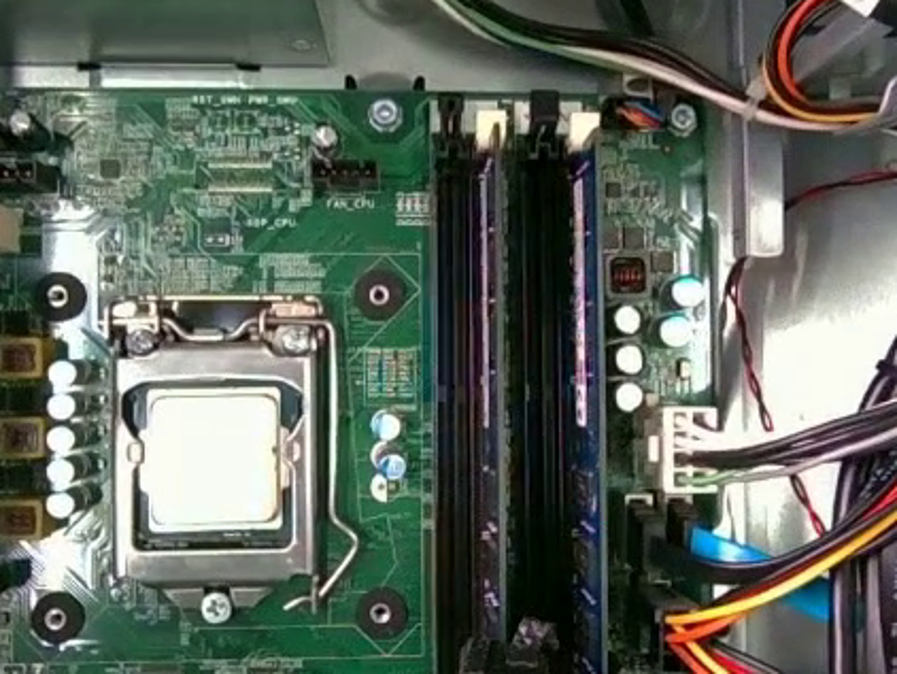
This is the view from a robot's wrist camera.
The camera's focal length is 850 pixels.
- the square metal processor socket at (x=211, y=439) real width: 3 cm
